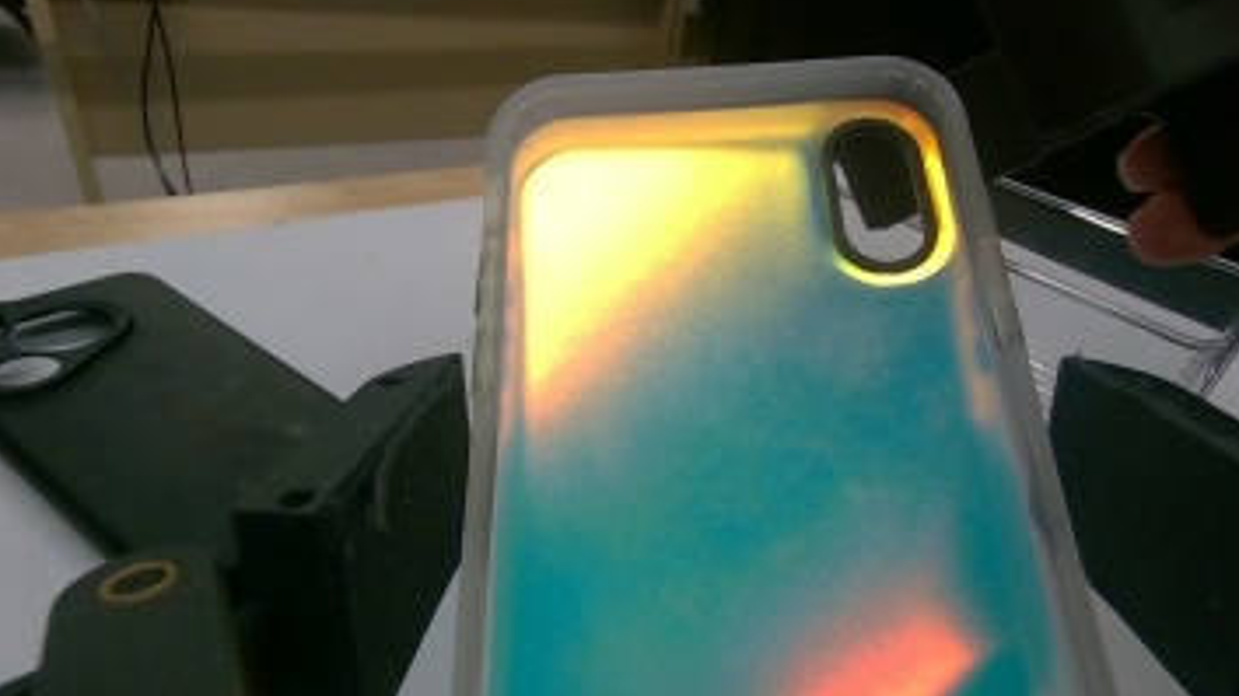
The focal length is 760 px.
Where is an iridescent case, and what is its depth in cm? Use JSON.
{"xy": [775, 627], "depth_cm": 7.9}
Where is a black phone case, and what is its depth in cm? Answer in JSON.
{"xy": [131, 400], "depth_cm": 23.1}
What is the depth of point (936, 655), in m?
0.078
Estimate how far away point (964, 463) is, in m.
0.085
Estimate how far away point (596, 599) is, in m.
0.081
